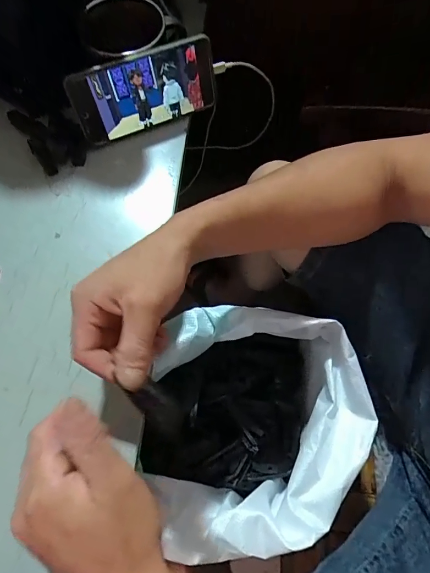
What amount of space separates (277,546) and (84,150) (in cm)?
47.3

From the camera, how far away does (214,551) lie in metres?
0.368

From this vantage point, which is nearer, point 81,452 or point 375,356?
point 81,452

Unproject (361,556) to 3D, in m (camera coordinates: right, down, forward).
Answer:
(0.150, 0.277, 0.368)

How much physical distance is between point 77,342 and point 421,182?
1.032ft

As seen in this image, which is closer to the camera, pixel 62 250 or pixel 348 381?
pixel 62 250

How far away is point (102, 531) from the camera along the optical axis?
209 mm

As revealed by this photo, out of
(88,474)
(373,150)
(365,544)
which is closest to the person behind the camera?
(88,474)

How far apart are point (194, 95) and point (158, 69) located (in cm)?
5.2

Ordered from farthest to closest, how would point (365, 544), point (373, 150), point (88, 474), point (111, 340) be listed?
point (365, 544) → point (373, 150) → point (111, 340) → point (88, 474)

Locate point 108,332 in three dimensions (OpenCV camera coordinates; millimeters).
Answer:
(-83, 36, 280)

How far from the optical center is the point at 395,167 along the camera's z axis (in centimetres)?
32.4

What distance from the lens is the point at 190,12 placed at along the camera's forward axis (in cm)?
57.0

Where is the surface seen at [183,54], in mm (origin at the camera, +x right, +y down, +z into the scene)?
(-33, -246, 380)

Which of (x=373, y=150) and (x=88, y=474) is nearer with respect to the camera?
(x=88, y=474)

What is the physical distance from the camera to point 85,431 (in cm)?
22.1

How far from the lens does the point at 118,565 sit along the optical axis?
20.7 centimetres

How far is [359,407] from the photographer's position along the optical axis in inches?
16.27

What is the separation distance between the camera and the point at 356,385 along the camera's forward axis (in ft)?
1.339

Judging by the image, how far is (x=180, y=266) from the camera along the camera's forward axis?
0.920 feet

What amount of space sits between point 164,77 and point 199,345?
0.301 metres

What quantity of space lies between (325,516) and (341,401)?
12.1cm

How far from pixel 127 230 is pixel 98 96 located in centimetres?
14.3
